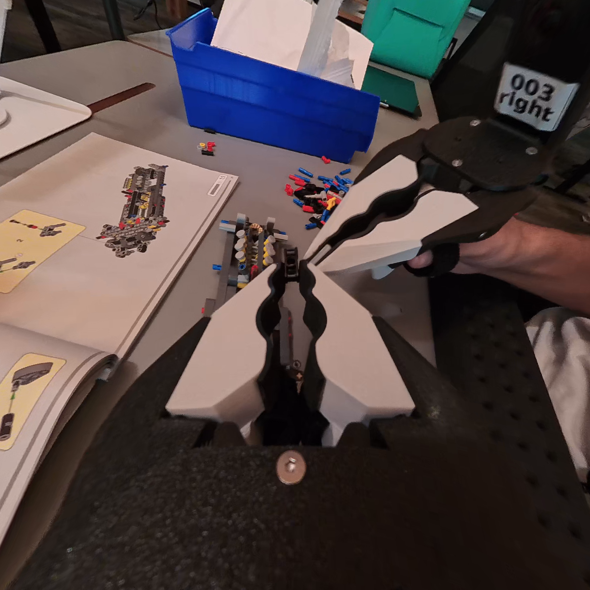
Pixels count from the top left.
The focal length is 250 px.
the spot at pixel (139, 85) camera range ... 0.43 metres
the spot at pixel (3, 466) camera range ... 0.12 metres
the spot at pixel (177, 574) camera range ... 0.04 metres
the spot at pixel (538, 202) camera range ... 2.24 metres
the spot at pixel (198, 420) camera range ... 0.06 metres
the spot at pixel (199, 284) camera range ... 0.23 metres
